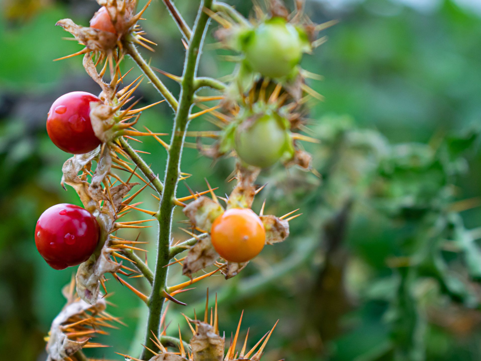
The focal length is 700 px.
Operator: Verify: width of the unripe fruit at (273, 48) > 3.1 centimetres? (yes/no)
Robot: no
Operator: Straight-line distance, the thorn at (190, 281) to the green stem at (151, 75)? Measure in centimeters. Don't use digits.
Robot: five centimetres
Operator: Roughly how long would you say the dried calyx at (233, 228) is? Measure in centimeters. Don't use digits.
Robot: three centimetres
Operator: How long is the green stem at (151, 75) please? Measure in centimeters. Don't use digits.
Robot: two centimetres
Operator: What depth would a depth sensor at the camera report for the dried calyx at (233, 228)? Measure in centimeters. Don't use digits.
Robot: sixteen centimetres
